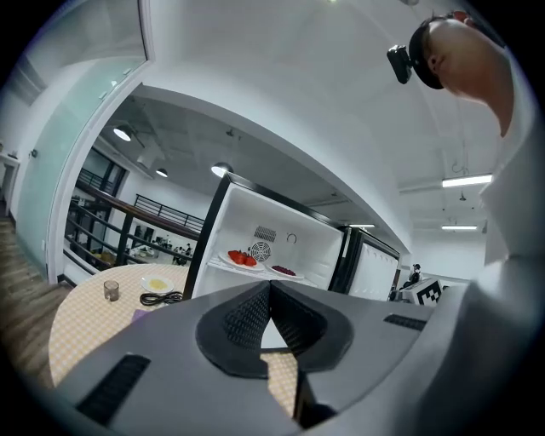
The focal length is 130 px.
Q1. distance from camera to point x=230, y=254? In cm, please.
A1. approximately 36.3 cm

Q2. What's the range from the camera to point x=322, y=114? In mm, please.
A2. approximately 1155 mm

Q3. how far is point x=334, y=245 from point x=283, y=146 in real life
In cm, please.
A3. approximately 115.1 cm

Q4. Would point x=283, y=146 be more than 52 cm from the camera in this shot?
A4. yep

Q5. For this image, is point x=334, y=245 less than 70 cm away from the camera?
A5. yep

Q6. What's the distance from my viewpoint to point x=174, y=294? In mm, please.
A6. approximately 375 mm

